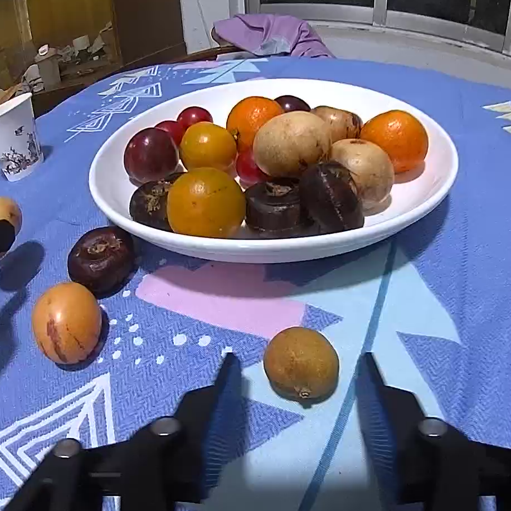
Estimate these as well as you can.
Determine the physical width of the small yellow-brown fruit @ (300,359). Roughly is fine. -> 3 cm.
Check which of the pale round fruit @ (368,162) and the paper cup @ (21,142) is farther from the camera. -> The paper cup.
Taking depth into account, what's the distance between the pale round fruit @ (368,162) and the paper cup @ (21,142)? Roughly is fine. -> 35 cm.
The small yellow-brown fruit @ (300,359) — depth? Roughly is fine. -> 12 cm.
